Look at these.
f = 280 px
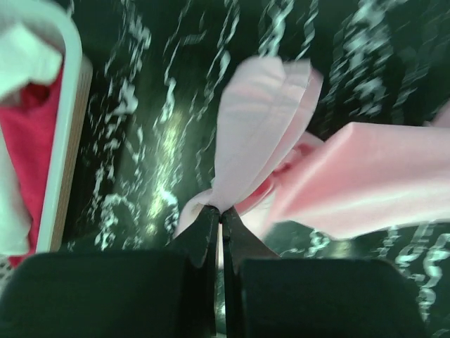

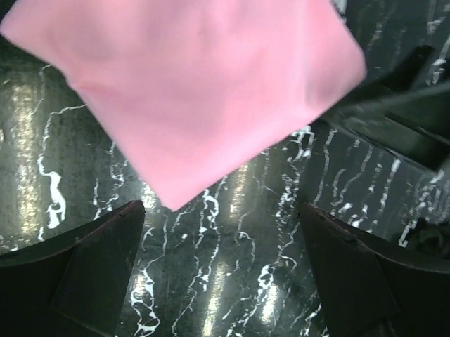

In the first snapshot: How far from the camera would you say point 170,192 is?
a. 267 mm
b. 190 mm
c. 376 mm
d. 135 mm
c
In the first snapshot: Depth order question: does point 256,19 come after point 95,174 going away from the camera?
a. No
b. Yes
a
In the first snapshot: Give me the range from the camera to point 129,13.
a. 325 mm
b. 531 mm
a
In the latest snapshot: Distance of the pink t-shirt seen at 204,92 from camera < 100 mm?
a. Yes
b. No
b
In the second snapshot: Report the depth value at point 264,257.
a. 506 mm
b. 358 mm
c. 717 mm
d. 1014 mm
b
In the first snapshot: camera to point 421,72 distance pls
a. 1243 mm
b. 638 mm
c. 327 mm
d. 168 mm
c
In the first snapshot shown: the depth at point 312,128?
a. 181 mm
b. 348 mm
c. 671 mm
b
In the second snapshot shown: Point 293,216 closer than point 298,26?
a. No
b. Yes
a
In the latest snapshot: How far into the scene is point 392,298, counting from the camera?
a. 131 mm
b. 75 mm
b
